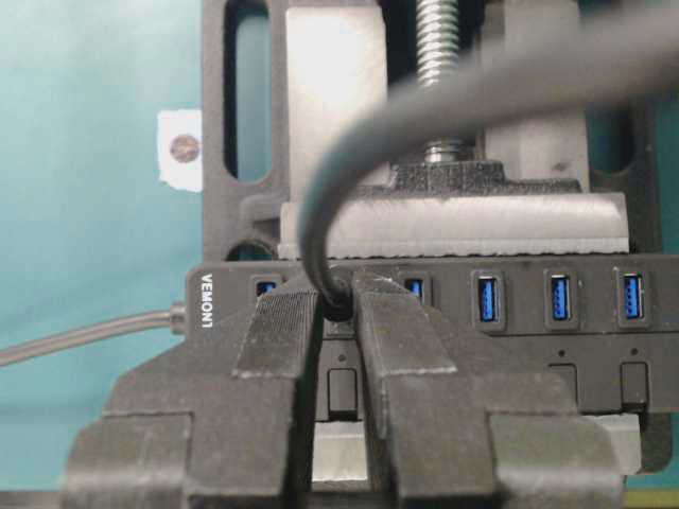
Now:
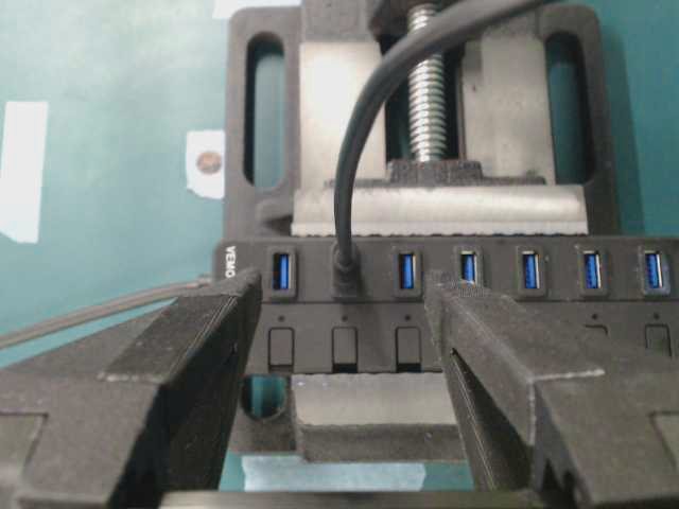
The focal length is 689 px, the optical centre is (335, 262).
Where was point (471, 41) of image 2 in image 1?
[491, 4]
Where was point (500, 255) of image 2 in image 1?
[524, 279]
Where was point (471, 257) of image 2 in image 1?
[491, 282]
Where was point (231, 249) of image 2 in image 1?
[207, 278]
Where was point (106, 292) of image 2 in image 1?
[72, 301]
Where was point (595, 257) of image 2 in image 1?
[637, 280]
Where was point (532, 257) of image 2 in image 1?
[562, 281]
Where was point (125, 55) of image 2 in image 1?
[82, 19]
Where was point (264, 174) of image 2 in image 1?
[249, 163]
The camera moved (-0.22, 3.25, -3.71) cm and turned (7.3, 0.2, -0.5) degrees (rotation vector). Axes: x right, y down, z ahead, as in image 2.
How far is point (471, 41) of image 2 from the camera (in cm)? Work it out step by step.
In image 1: (491, 4)
Lens distortion: small
With the camera's turn undone = (491, 4) rotated by (-7.3, -0.2, 0.5) degrees = (484, 101)
Disparity in y = 101 − 41 = 60 px
Pixels from centre = 101 − 262 = -161 px
Depth = (focal length × move down − pixels from centre × move ahead) ÷ disparity = (689 × 3.25 − (-161) × (-3.71)) ÷ 60 = (2239.25 − 597.31) ÷ 60 = 1641.94 ÷ 60 = 27.4 cm
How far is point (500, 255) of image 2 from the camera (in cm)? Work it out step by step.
In image 1: (524, 279)
Lens distortion: small
With the camera's turn undone = (524, 279) rotated by (-7.3, -0.2, 0.5) degrees = (523, 369)
Disparity in y = 369 − 255 = 114 px
Pixels from centre = 369 − 262 = 107 px
Depth = (focal length × move down − pixels from centre × move ahead) ÷ disparity = (689 × 3.25 − 107 × (-3.71)) ÷ 114 = (2239.25 − (-396.97)) ÷ 114 = 2636.22 ÷ 114 = 23.1 cm
